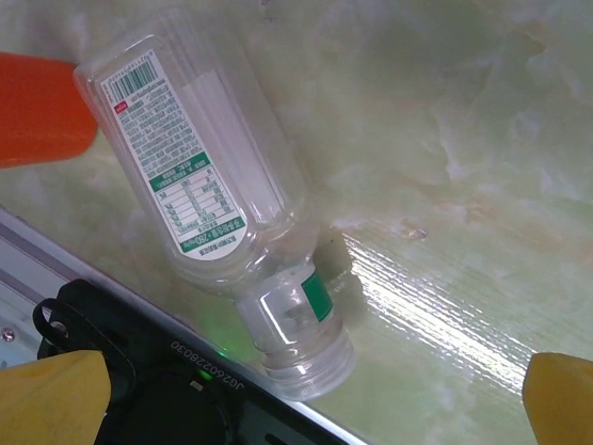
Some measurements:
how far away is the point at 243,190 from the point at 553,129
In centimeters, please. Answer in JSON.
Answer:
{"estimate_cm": 13.0}
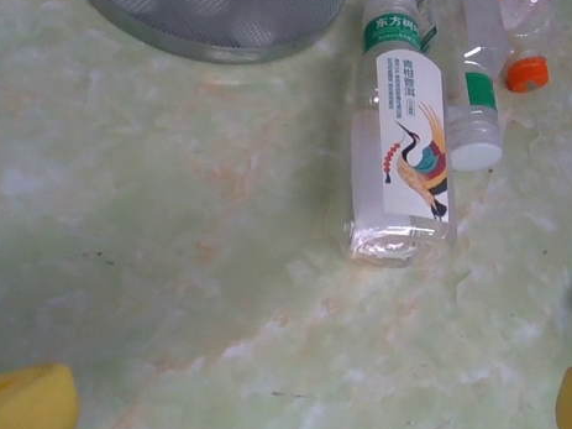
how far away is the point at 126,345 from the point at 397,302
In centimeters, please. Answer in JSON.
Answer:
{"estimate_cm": 15.5}
